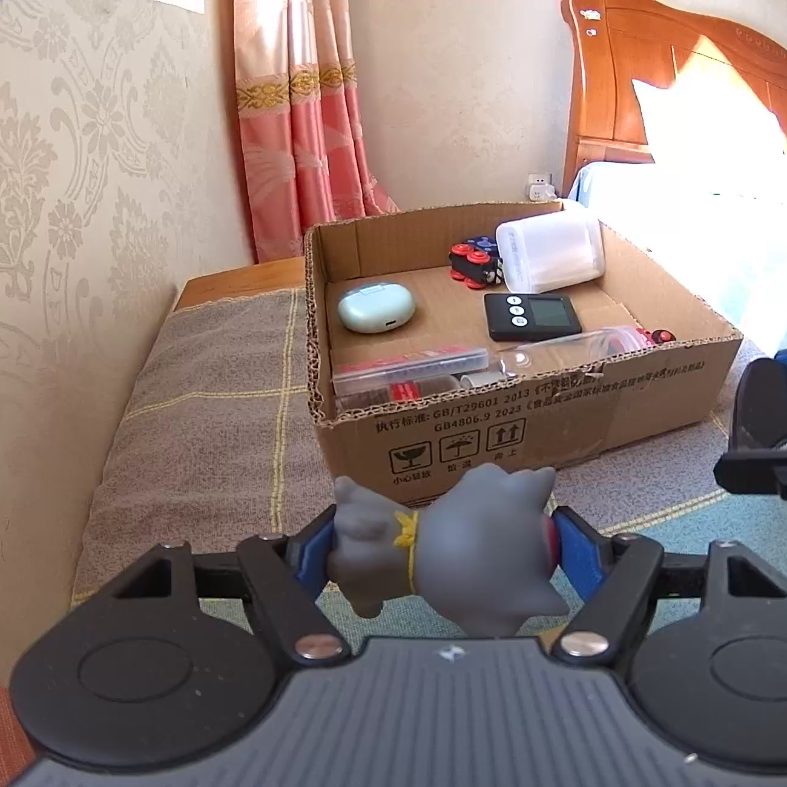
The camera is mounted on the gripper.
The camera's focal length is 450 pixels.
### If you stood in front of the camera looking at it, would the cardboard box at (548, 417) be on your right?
No.

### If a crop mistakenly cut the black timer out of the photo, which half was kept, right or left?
Left.

